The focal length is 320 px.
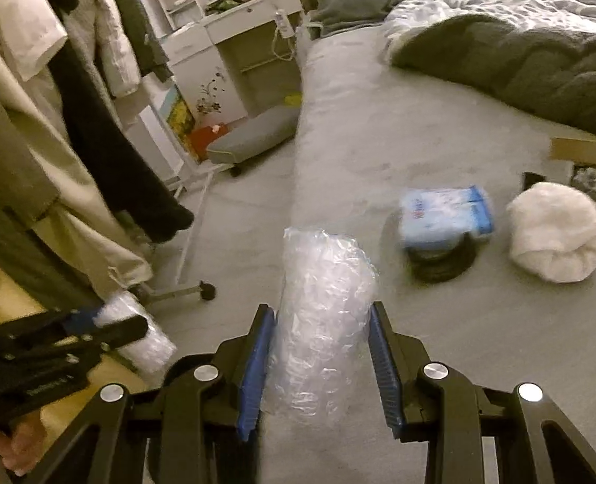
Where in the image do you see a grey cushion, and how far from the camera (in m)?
(253, 135), 1.358 m

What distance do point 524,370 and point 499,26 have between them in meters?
0.428

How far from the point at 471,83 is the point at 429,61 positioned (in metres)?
0.089

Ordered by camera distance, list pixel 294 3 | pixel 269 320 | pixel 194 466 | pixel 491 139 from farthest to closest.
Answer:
pixel 294 3, pixel 491 139, pixel 269 320, pixel 194 466

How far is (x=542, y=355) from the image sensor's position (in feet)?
0.466

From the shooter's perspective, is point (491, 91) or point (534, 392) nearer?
point (534, 392)

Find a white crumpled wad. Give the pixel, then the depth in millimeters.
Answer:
(555, 238), 156 millimeters

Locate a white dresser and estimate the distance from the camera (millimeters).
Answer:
[226,25], 1299 millimeters

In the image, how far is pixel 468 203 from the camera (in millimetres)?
222

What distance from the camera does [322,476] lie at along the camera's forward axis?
152mm

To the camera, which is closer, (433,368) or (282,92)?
(433,368)

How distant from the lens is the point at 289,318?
0.345 feet

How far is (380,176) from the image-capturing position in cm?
31.9

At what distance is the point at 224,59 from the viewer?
4.790ft

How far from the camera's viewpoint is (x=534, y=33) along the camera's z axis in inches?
10.08

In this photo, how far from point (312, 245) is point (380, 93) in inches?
17.23

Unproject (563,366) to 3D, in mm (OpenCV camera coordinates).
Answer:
(152, 76, 130)

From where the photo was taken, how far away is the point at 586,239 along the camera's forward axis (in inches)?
5.65

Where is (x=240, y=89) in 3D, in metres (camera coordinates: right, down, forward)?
(-0.325, -0.829, 1.612)

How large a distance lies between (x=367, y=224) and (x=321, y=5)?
129.8 cm

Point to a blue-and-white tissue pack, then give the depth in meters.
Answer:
(447, 217), 0.220 meters
